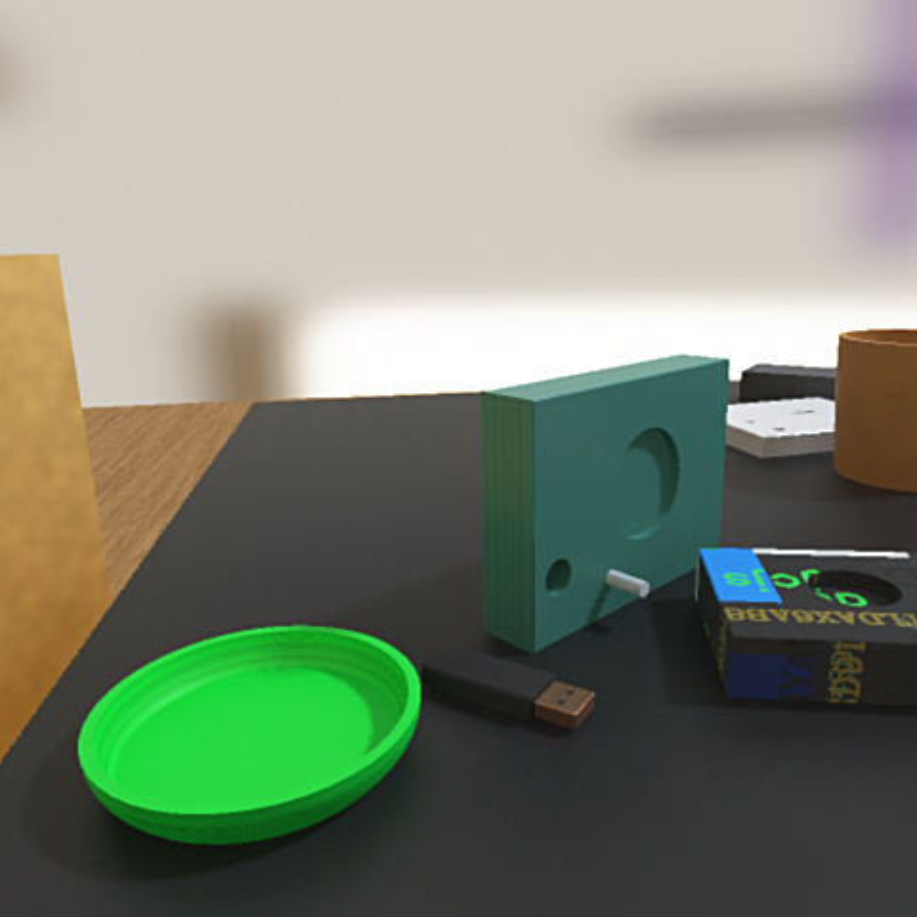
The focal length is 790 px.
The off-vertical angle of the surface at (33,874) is 90 deg.
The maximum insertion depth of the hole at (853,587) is 0.6 centimetres.
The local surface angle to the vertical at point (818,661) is 0 deg.
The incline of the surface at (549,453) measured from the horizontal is 90 deg.
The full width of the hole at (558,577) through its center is 1.2 centimetres.
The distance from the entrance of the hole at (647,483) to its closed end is 0.4 centimetres.
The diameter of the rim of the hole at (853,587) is 2.6 centimetres.
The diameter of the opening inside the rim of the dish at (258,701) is 7.4 centimetres.
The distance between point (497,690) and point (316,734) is 4.8 centimetres.
